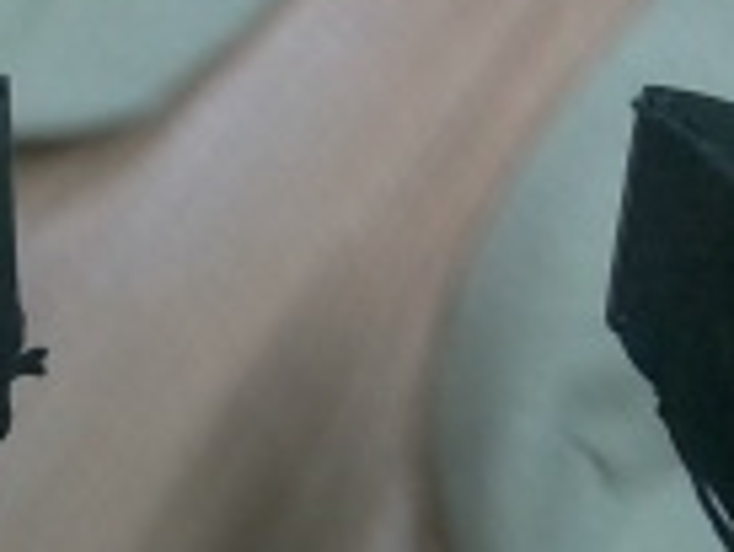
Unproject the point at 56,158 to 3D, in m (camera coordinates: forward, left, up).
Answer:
(0.156, 0.043, 0.016)

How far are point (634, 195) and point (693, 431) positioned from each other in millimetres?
20

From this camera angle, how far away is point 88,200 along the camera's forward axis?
6.06 inches

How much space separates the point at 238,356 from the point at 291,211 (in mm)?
22

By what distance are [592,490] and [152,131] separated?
73 mm

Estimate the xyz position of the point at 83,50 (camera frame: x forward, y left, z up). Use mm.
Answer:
(161, 41, 32)

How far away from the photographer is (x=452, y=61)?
0.560 feet

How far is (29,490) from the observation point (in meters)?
0.140

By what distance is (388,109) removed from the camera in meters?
0.166

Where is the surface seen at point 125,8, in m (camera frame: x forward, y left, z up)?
(0.165, 0.035, 0.039)

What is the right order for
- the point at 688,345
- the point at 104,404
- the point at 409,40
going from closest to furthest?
the point at 688,345, the point at 104,404, the point at 409,40

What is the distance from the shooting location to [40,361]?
14.5cm

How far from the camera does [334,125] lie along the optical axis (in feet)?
0.538

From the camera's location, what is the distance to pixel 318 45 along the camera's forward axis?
16.8cm

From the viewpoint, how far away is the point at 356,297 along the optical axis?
156 mm

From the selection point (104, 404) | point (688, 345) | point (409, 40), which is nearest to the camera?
point (688, 345)

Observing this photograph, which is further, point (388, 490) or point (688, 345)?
point (388, 490)

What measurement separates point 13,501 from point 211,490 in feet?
0.078

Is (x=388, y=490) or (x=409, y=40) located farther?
(x=409, y=40)

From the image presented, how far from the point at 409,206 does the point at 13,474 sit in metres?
0.063

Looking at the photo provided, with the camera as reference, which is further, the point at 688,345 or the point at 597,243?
the point at 597,243

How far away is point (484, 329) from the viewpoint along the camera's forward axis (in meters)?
0.157

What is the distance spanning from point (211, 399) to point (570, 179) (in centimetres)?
5.9
